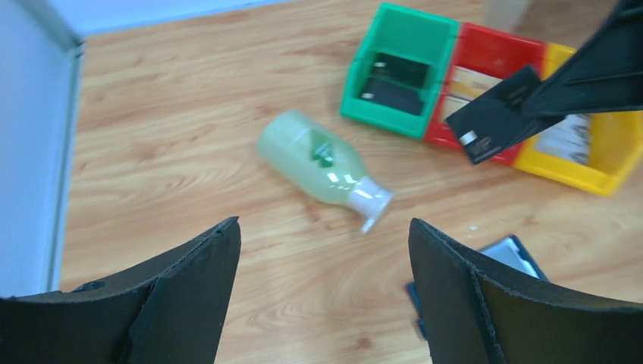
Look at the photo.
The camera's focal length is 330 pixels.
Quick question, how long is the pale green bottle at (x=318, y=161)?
18.1 cm
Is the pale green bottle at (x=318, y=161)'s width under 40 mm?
No
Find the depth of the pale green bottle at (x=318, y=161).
39.3 cm
